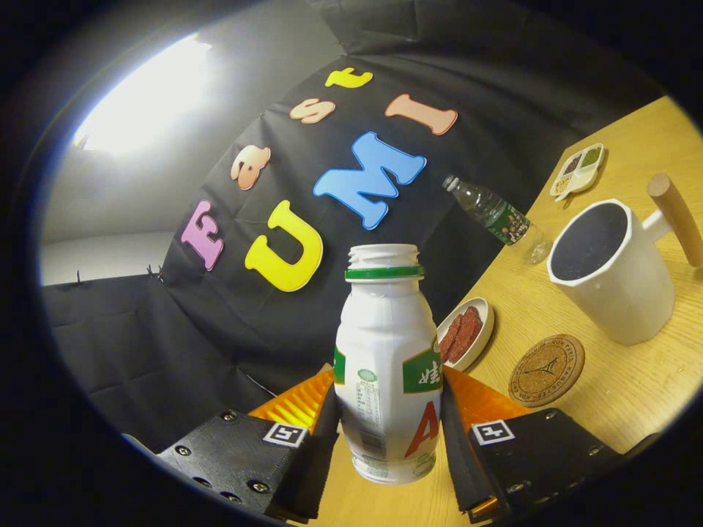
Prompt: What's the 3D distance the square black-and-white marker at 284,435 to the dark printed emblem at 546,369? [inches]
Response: 7.8in

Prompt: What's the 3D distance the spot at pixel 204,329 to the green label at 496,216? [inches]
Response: 44.6in

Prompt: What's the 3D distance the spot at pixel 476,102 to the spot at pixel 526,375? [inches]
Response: 42.3in

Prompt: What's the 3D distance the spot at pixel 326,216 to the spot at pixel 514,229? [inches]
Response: 25.9in

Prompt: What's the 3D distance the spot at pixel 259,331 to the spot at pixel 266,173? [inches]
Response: 29.3in

